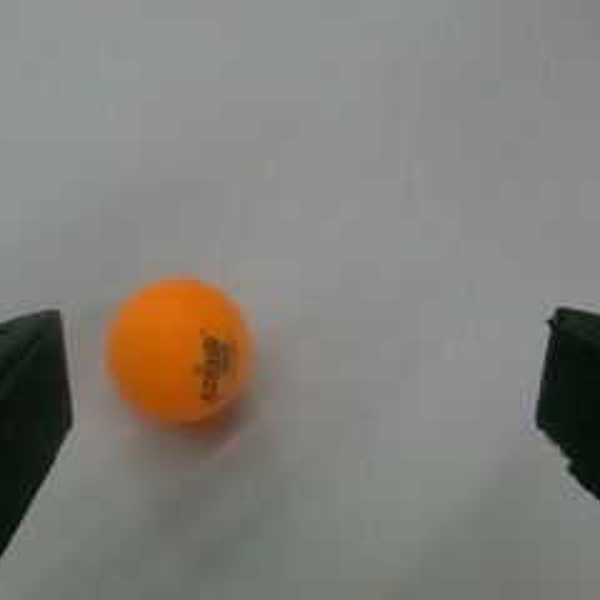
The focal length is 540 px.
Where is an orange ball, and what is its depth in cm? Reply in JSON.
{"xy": [178, 343], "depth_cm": 13.6}
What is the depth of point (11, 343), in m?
0.082
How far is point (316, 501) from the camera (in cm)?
15.5
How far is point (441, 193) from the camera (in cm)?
23.2
